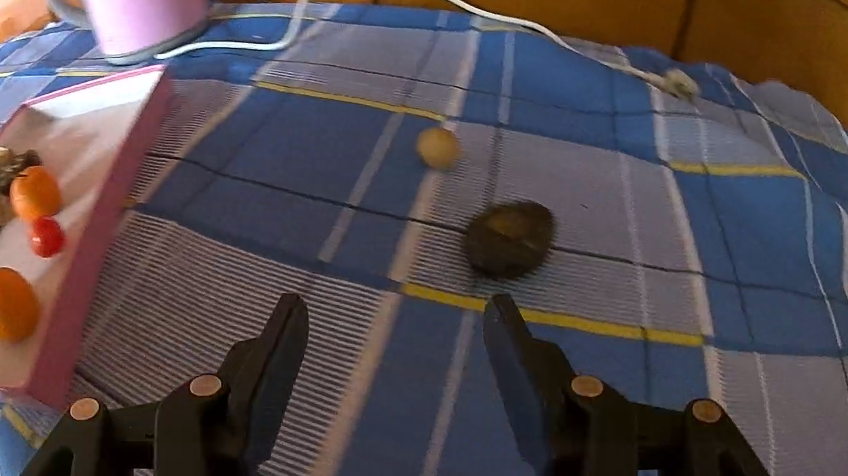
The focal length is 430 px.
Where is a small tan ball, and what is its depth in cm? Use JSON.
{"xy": [440, 150], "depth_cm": 26.4}
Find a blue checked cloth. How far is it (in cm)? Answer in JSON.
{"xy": [737, 254], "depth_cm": 21.1}
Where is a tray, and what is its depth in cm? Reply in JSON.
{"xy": [93, 132], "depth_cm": 30.0}
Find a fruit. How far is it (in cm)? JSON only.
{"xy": [35, 194], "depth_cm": 20.5}
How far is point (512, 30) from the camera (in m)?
0.40
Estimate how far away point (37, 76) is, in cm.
43.5
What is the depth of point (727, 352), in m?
0.16
